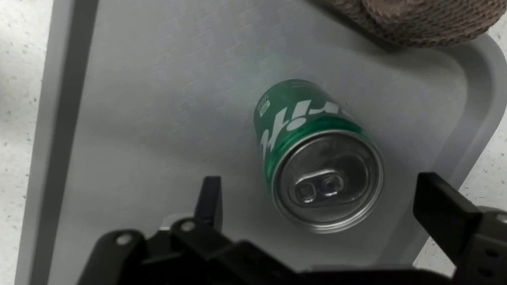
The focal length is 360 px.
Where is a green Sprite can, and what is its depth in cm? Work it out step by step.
Pixel: (323, 165)
Endpoints: (273, 199), (350, 119)
Apparent span = √((350 − 273)² + (199 − 119)²) = 111 px
True span ≈ 5.1 cm
Distance from the camera = focal length × true span / apparent span = 360 × 5.1 / 111 = 16.5 cm
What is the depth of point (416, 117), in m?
0.269
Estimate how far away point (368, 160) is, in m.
0.165
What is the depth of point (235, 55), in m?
0.244
